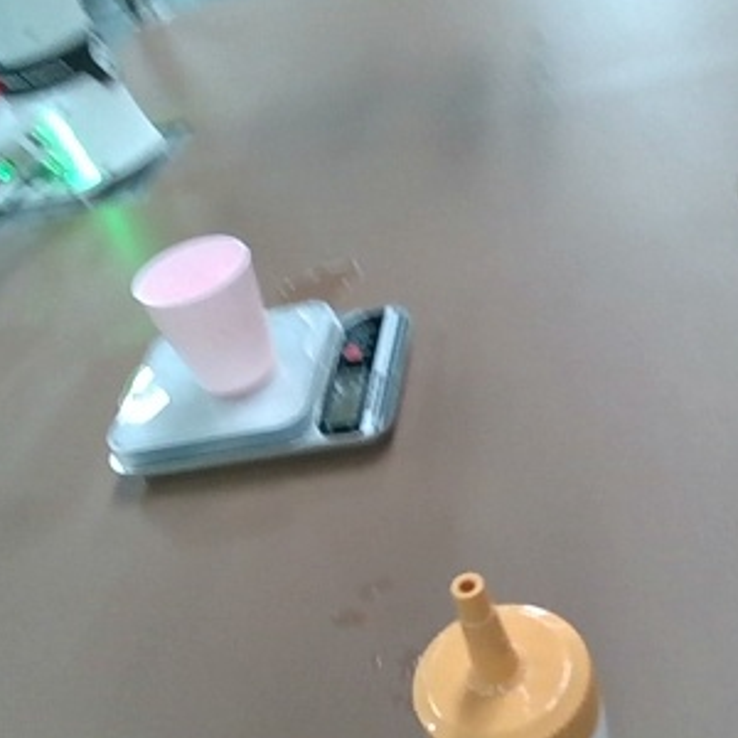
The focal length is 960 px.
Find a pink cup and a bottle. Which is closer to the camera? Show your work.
Pink cup: pixel (198, 293), depth ≈ 57.7 cm
Bottle: pixel (510, 712), depth ≈ 26.4 cm
Comparison: 26.4 < 57.7
Answer: bottle
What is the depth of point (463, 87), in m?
1.052
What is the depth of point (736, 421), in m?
0.561
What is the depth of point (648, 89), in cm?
92.5
